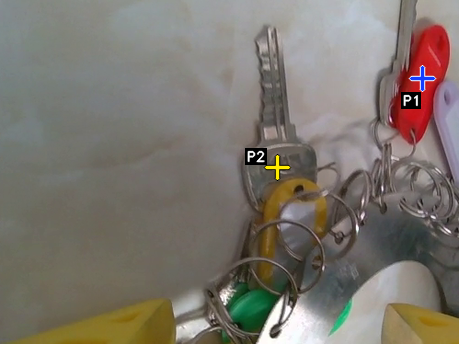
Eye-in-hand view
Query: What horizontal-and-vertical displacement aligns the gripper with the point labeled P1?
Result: 5.4 centimetres to the right, 4.9 centimetres up
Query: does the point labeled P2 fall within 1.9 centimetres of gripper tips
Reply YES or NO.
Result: NO
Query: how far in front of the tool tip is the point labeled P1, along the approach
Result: about 7.1 centimetres
